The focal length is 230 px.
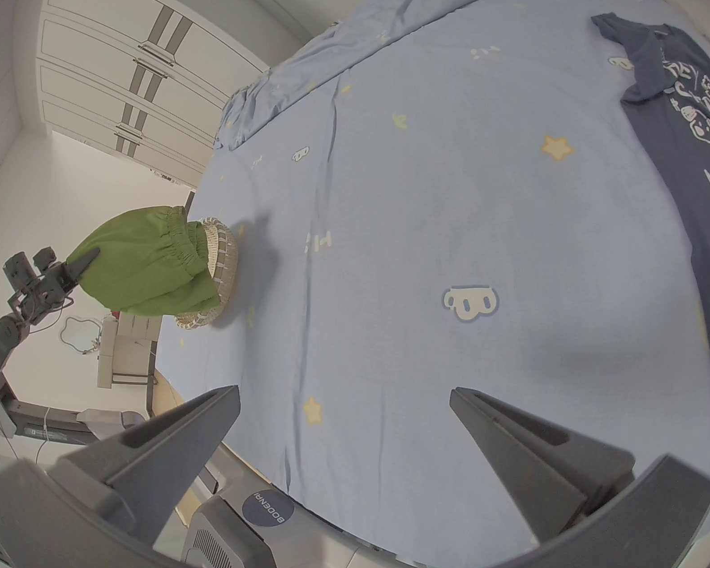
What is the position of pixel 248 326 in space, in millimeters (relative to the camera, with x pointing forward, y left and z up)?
(403, 197, -81)

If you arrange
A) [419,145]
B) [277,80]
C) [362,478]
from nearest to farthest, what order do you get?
[362,478], [419,145], [277,80]

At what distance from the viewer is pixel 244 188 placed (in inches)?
23.01

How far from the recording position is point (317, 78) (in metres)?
0.512

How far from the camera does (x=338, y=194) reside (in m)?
0.350

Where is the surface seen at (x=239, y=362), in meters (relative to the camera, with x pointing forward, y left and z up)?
(0.396, 0.216, -0.149)

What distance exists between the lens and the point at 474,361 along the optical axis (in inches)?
7.65

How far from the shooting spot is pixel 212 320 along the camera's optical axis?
0.454 m

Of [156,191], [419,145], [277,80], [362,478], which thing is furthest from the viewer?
[156,191]

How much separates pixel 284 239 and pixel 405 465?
37.8cm

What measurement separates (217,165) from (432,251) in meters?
1.085

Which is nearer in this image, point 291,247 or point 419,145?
point 419,145

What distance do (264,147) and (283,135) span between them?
0.279 ft

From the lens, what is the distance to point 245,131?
0.702 meters

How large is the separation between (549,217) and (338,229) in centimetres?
26.1

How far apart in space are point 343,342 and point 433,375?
114 millimetres

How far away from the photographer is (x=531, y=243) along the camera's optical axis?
0.187m

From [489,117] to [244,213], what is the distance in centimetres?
55.0

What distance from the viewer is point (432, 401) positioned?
0.673 feet

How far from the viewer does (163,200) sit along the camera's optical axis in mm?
1966

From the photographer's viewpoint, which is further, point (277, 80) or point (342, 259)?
point (277, 80)

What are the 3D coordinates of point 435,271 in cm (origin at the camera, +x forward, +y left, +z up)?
(23.8, -8.4, 1.3)

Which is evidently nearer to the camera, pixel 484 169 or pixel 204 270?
pixel 484 169
